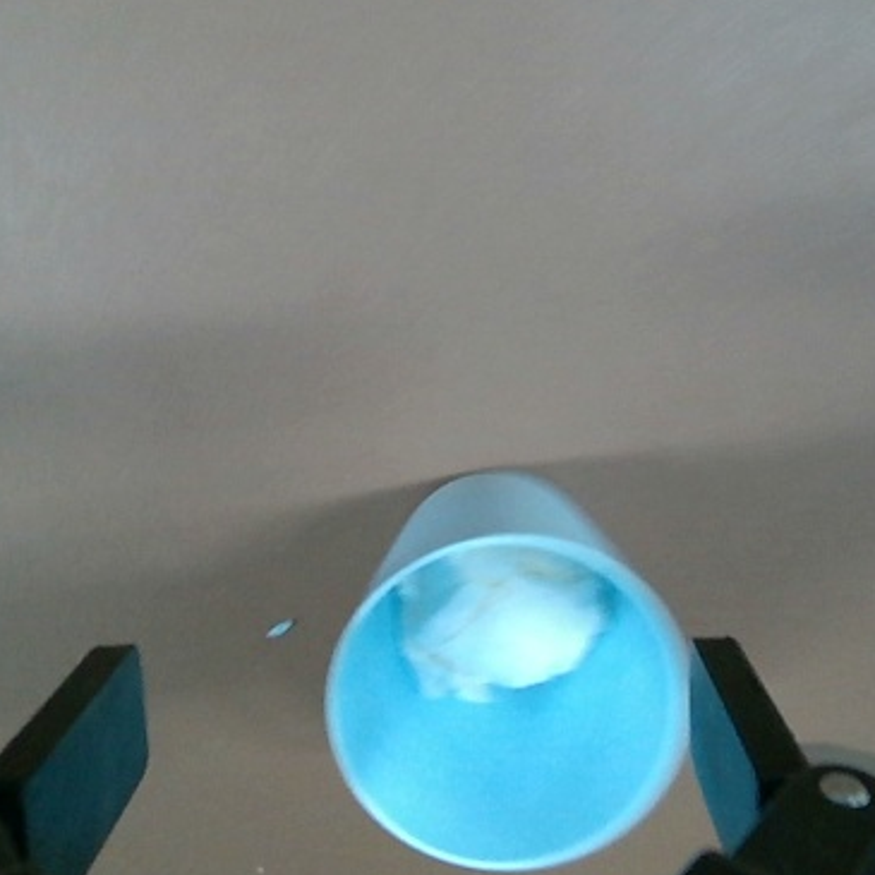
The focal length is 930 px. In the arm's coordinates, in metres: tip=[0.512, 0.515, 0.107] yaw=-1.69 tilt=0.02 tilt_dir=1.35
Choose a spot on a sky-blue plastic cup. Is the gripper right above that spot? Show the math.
Sky-blue plastic cup: at (521, 780)
Spot straight below the gripper: (443, 512)
Offset right in the image ~ 0.019 m
Offset up in the image ~ -0.074 m
Image right, in the arm's axes = (cos(yaw), sin(yaw)) = (cos(-1.69), sin(-1.69)) = (-0.119, -0.993)
Image up, in the arm's axes = (-sin(yaw), cos(yaw)) = (0.993, -0.119)
Move = offset right * image right + offset up * image up = 0.019 * (-0.119, -0.993) + (-0.074) * (0.993, -0.119) = (-0.076, -0.010) m
Target = tip + move = (0.512, 0.515) + (-0.076, -0.010) = (0.436, 0.505) m
Distance to move = sqrt((-0.076)**2 + (-0.010)**2) = 0.077 m
Lined up (within 0.02 m)? 0.077 >= 0.02, so no
